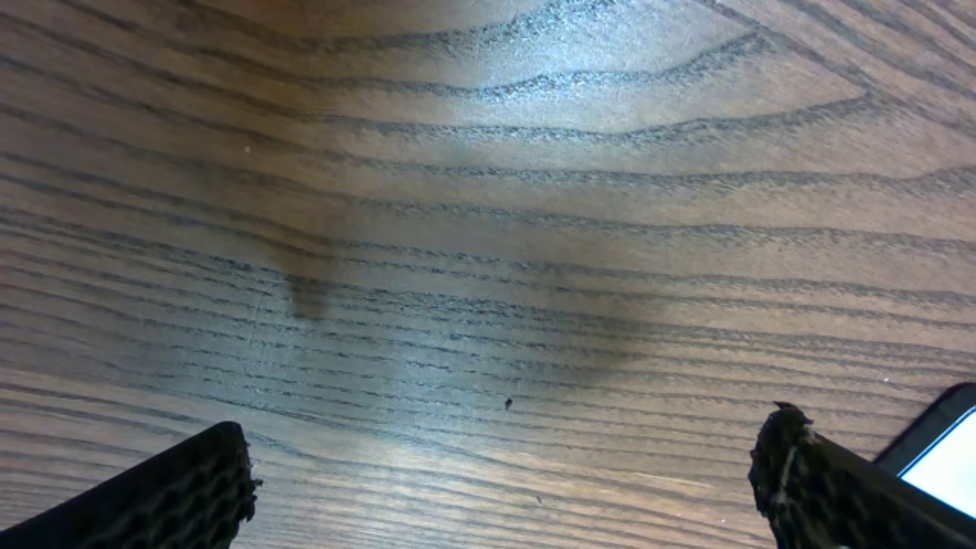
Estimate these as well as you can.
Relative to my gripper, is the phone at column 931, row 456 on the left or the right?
From what I can see, right.

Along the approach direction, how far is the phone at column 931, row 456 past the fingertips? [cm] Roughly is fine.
About 5 centimetres along the axis.

